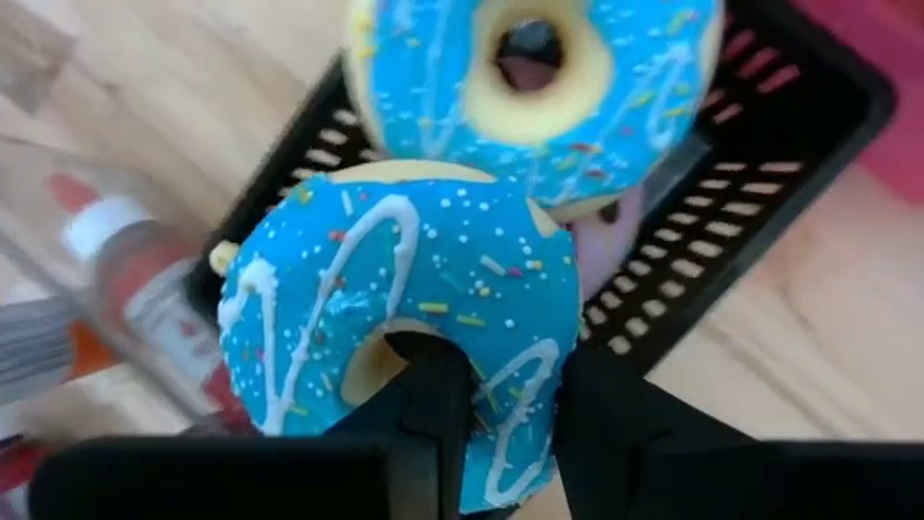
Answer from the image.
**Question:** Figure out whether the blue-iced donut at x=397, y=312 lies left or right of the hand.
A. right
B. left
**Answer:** B.

